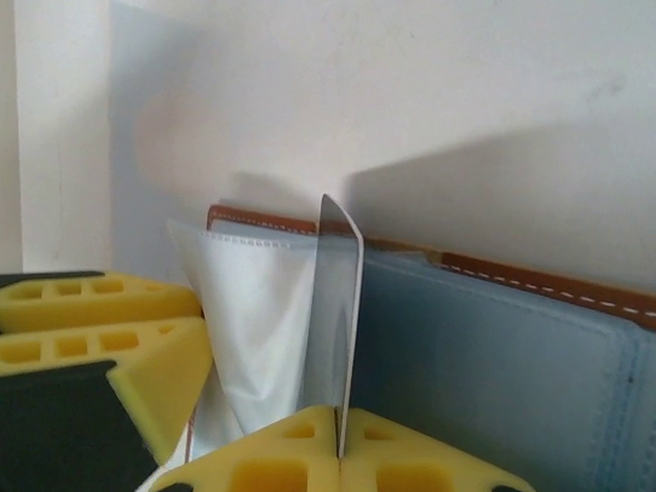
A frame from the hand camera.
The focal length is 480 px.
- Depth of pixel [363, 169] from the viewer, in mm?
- It's 114 mm away.
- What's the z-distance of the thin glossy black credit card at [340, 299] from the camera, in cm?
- That's 9.6 cm.
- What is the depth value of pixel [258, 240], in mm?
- It's 117 mm away.
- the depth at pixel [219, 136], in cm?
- It's roughly 16.9 cm from the lens.
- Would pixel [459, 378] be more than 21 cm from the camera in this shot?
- no
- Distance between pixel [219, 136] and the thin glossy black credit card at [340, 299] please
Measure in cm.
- Looks like 9.7 cm.
